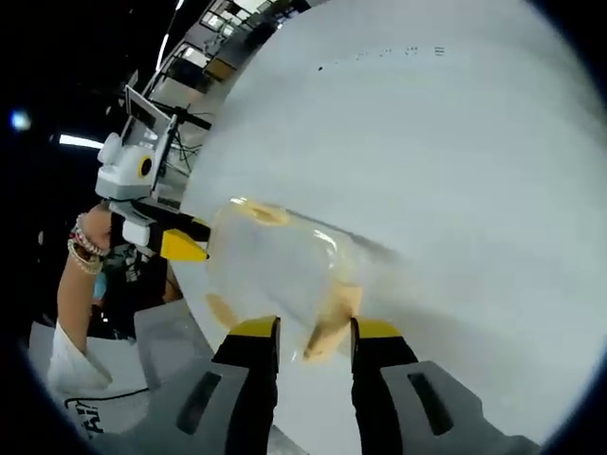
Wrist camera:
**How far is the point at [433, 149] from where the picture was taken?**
About 15.3 centimeters.

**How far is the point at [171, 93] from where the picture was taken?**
About 347.9 centimeters.

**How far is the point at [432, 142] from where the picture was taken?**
About 15.4 centimeters.

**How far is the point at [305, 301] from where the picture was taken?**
About 21.2 centimeters.

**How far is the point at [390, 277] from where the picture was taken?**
About 16.3 centimeters.

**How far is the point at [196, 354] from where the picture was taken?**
About 32.8 centimeters.

